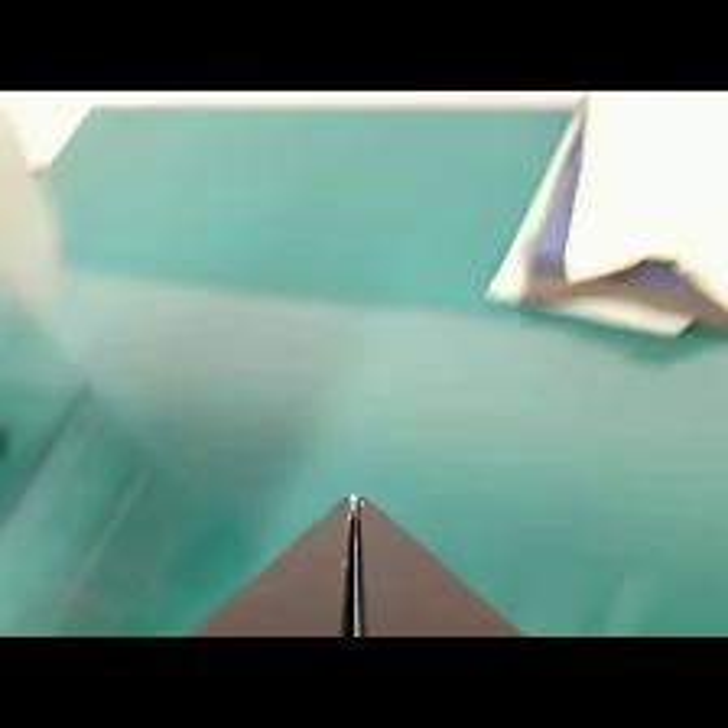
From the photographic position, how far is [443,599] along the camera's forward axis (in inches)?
4.55

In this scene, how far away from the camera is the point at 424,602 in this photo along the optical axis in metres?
0.11

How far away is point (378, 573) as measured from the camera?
0.13 metres
